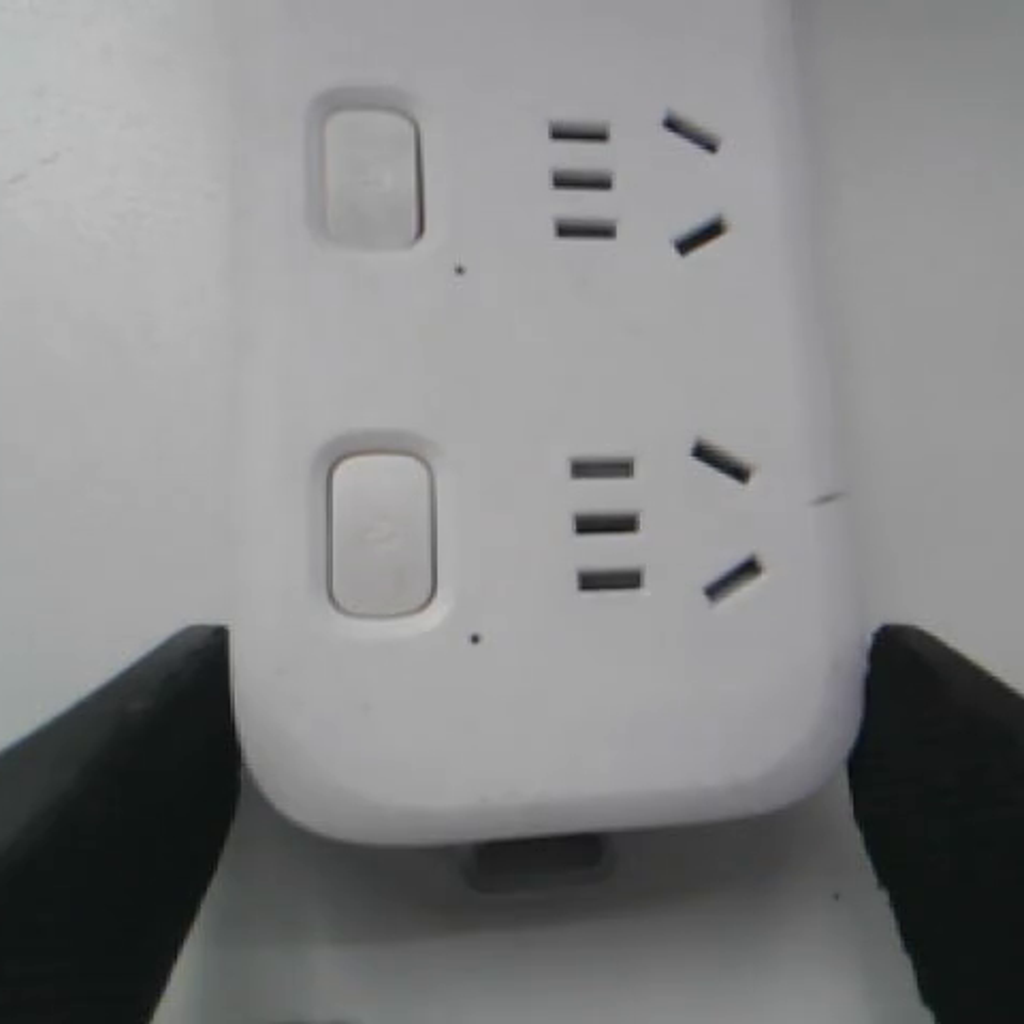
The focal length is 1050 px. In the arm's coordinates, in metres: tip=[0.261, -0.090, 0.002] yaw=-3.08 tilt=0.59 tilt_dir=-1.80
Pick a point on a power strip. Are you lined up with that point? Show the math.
Power strip: pixel (549, 707)
Where the gripper would land: (559, 744)
Error right in the picture ≈ -0.004 m
Error up in the picture ≈ 0.004 m
Picture right, in the arm's axes = (cos(yaw), sin(yaw)) = (cos(-3.08), sin(-3.08)) = (-0.998, -0.062)
Picture up, in the arm's axes = (-sin(yaw), cos(yaw)) = (0.062, -0.998)
Move = error right × picture right + error up × picture up = -0.004 × (-0.998, -0.062) + 0.004 × (0.062, -0.998) = (0.004, -0.004) m
Goal = tip + move = (0.261, -0.090) + (0.004, -0.004) = (0.265, -0.094) m
Length of the move = √(0.004² + (-0.004)²) = 0.006 m
Lined up (within 0.02 m)? 0.006 < 0.02, so yes
